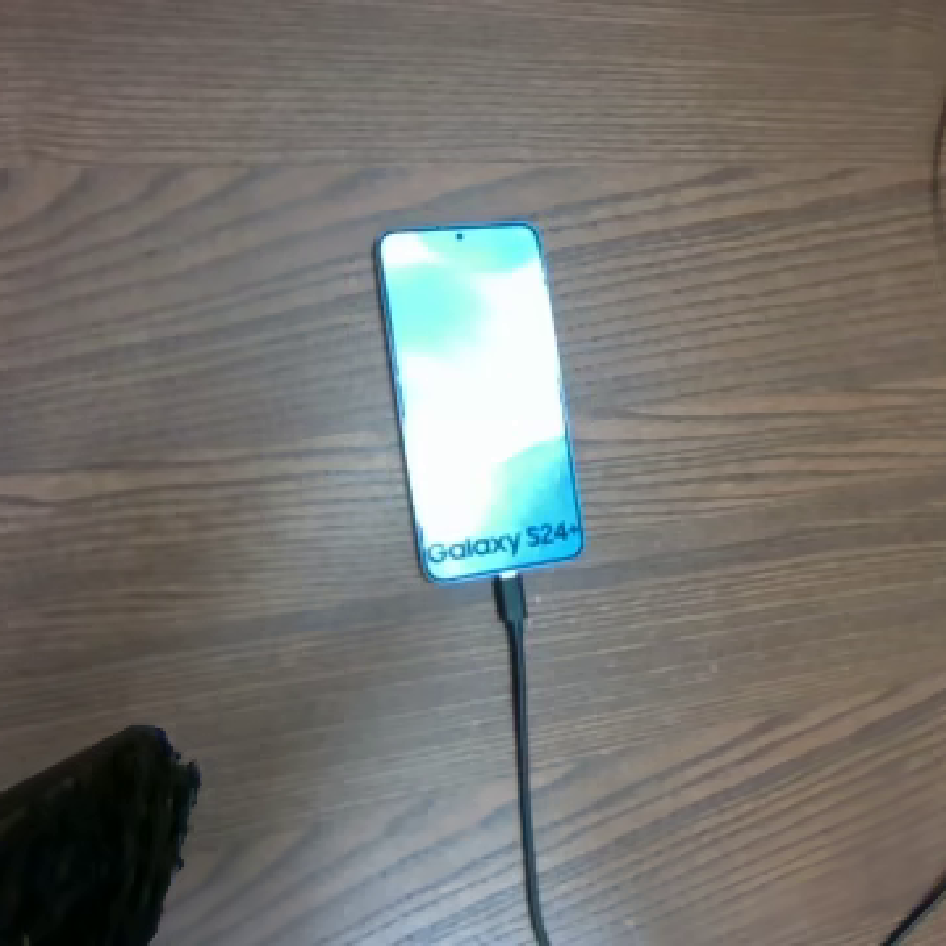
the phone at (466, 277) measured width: 3.0 inches
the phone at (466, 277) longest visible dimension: 6.1 inches
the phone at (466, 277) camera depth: 15.1 inches
